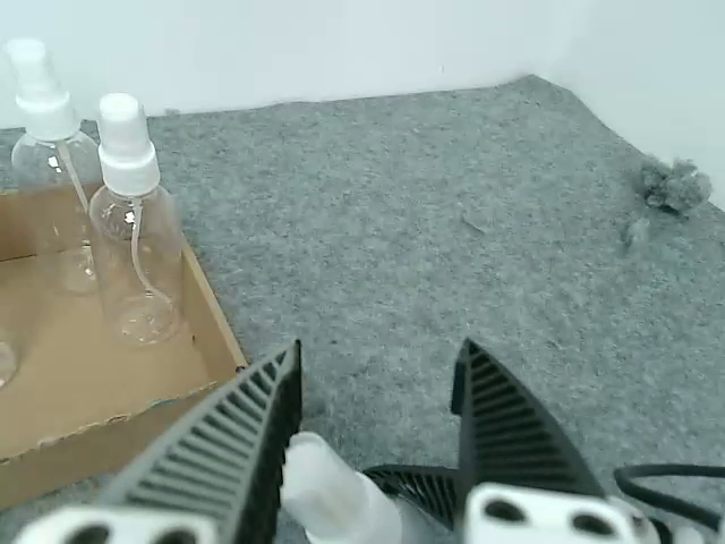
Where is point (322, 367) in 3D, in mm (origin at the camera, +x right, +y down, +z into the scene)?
(-28, 66, 363)

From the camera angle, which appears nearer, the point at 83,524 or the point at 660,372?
the point at 83,524

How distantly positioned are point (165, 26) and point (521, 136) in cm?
41.2

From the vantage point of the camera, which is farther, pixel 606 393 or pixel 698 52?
pixel 698 52

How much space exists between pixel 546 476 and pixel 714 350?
0.452 meters

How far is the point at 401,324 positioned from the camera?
1.306 feet

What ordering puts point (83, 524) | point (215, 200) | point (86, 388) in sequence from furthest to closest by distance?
point (215, 200) → point (86, 388) → point (83, 524)

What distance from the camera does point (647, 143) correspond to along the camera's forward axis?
668 millimetres

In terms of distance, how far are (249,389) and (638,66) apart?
2.363 feet

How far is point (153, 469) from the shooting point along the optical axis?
84 mm

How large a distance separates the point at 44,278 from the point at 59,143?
121mm

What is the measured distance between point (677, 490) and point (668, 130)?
1.517 ft

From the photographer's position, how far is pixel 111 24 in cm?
43.3

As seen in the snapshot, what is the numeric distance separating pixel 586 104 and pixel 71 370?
71.2cm

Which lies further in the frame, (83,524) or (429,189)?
(429,189)

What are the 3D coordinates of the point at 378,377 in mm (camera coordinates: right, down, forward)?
(12, 73, 365)

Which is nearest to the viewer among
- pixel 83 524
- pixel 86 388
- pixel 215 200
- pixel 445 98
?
pixel 83 524

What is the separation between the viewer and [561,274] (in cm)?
46.7

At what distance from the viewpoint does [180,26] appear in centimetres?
46.0

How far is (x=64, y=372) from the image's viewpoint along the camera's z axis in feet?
1.075

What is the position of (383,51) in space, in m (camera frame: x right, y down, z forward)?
(0.025, -0.257, 0.590)

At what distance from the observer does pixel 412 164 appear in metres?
0.543

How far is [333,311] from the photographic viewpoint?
0.396 m
